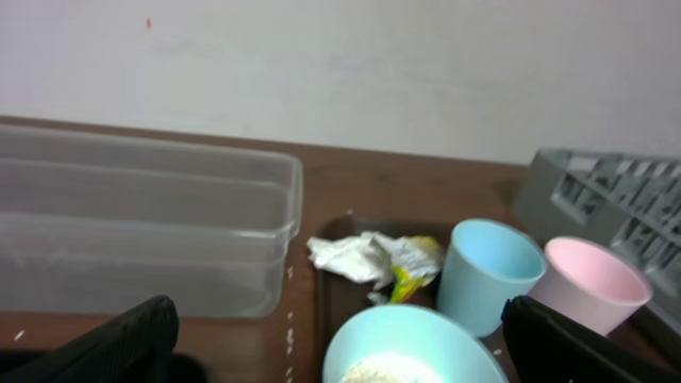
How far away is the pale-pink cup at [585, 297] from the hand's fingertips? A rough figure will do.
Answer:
Approximately 25 centimetres
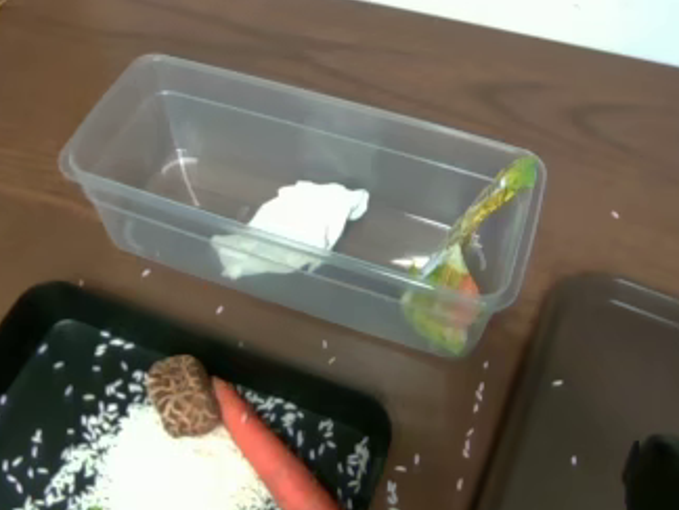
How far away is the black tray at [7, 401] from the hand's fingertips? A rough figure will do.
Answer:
Approximately 42 centimetres
